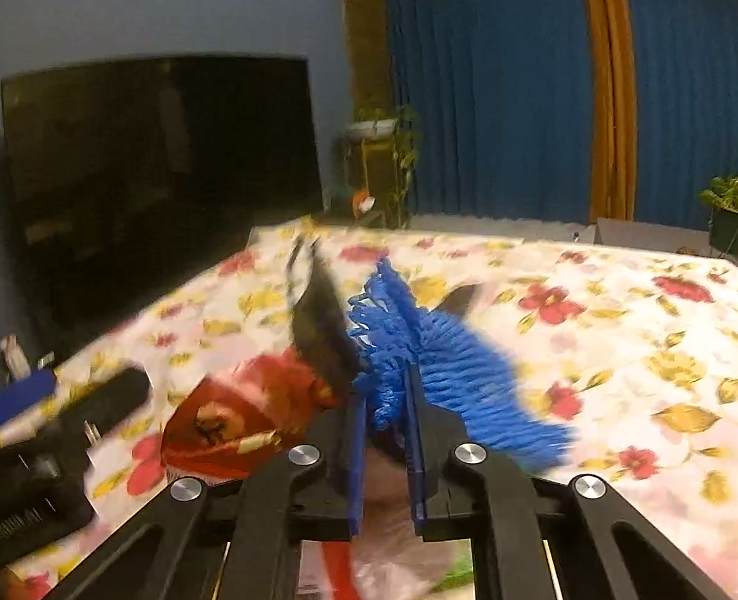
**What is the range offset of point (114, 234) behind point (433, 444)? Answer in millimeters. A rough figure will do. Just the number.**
871

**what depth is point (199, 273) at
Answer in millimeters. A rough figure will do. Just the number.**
1295

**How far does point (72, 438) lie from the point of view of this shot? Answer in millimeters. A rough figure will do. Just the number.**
76

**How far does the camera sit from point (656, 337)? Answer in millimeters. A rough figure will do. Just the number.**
269

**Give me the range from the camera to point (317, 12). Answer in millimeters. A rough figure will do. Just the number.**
1754

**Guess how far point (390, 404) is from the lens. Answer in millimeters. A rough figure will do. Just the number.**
118

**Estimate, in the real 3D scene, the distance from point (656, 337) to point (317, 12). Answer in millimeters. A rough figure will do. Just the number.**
2298

